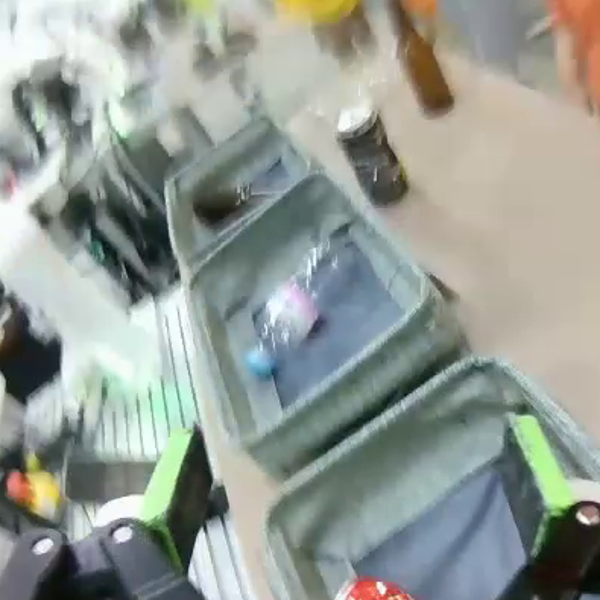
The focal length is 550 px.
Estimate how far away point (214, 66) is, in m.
2.171
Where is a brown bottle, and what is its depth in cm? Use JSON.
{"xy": [418, 56], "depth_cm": 74.2}
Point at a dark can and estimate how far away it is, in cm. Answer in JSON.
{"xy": [360, 132], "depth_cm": 62.3}
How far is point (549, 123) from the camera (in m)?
0.668
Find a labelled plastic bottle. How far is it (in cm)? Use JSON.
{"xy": [293, 312], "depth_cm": 59.2}
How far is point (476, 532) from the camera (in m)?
0.378
